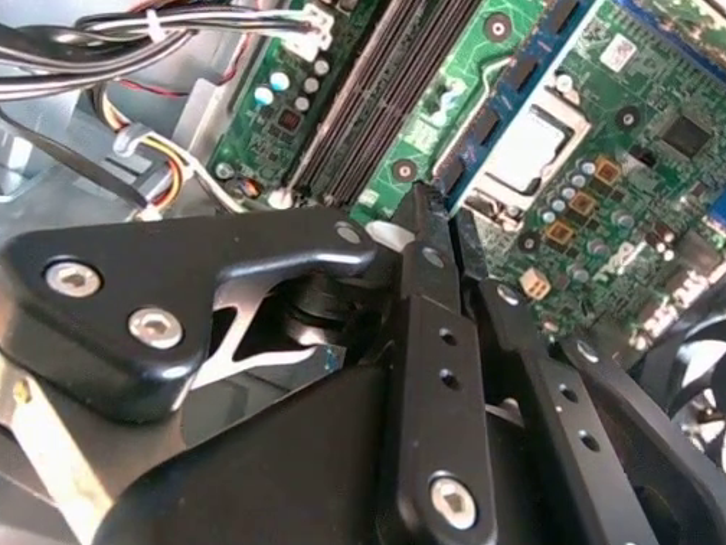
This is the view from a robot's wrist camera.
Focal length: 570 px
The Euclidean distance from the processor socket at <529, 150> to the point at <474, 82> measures four centimetres.
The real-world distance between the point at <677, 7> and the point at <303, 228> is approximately sixteen centimetres.
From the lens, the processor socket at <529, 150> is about twenty-six centimetres away.
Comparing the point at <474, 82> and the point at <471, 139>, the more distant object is the point at <474, 82>.
